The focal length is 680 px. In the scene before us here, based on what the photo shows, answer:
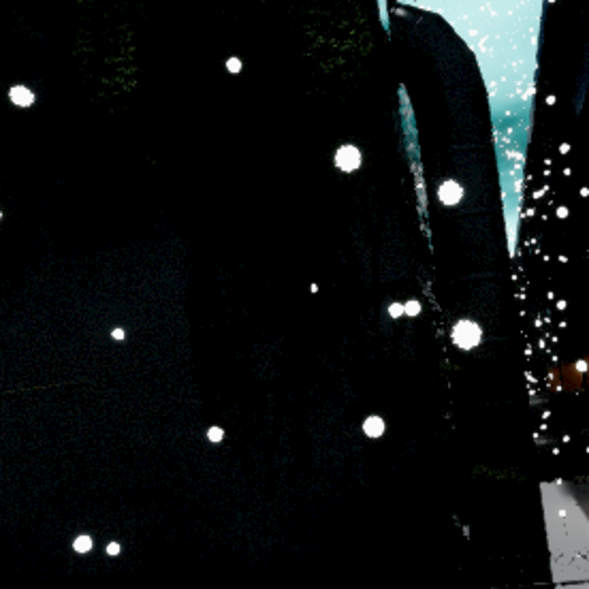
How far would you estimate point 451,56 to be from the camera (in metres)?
9.08

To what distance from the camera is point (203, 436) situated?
824 centimetres

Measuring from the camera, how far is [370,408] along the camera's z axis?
7355 mm

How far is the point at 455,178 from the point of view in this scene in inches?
347

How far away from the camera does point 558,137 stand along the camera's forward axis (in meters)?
26.7

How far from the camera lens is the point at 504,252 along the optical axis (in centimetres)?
873
